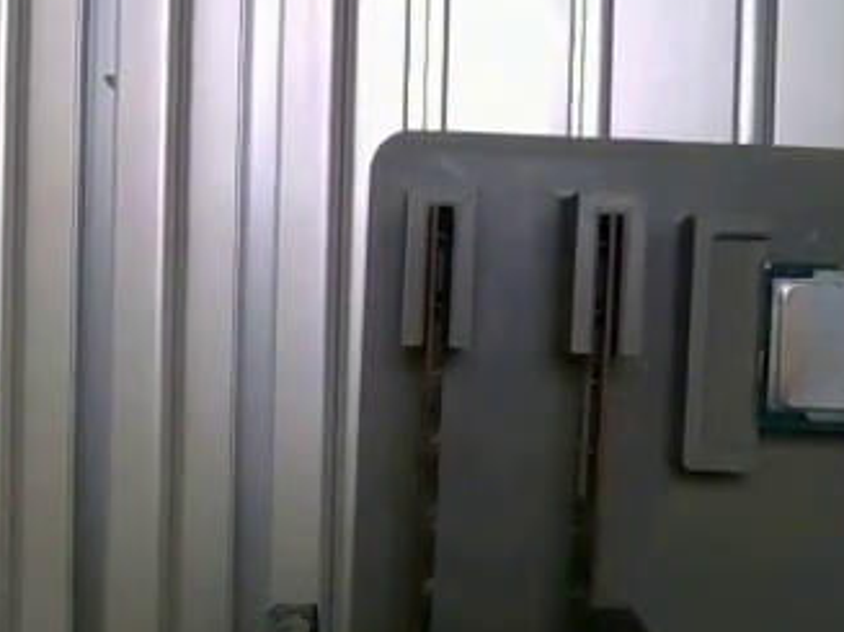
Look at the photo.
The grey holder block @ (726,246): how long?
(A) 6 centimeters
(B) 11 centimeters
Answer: A
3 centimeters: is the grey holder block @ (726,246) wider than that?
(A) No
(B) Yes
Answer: A
